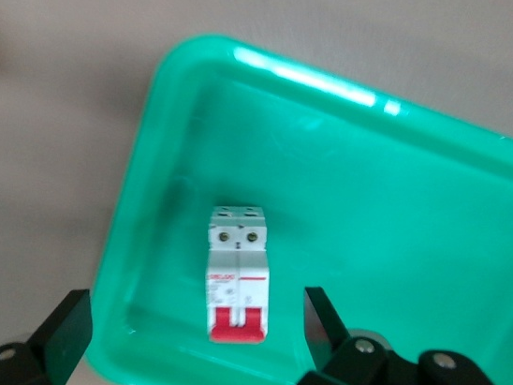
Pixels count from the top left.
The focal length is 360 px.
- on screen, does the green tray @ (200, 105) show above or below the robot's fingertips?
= above
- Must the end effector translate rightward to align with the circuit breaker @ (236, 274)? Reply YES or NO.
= YES
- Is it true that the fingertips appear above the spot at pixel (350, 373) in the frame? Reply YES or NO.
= YES
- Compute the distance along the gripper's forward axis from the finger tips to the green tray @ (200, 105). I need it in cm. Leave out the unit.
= 9.8
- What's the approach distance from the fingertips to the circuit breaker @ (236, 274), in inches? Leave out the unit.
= 1.7
